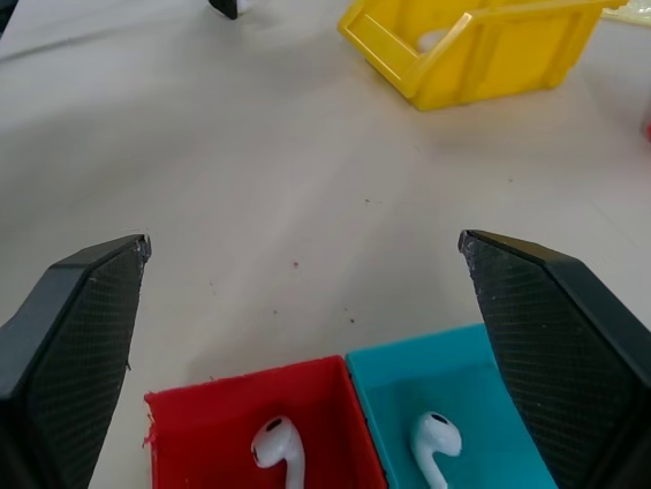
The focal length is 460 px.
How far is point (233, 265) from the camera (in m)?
0.243
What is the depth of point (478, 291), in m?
0.098
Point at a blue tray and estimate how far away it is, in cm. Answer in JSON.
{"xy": [436, 368], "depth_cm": 18.9}
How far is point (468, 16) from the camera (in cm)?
30.1
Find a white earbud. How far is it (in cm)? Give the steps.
Location: (277, 442)
Edge pixels: (252, 452), (303, 452)
Size in pixels = 303 - 252 = 51 px
Real size ≈ 1.8 cm
Distance from the camera = focal length · real size / size in pixels = 460 · 1.8 / 51 = 16.2 cm
